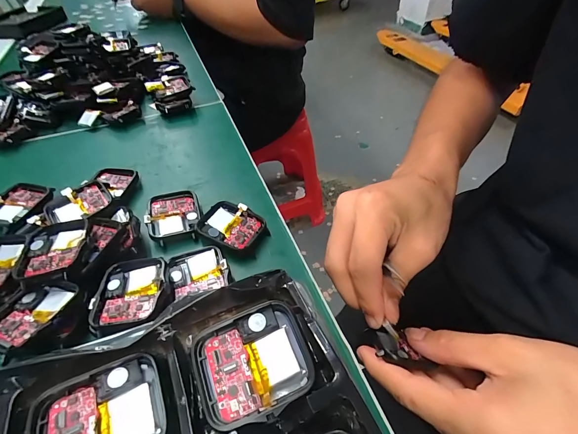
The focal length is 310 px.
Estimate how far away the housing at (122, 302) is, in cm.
17.7
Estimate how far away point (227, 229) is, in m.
0.214
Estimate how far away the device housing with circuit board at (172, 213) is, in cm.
23.0
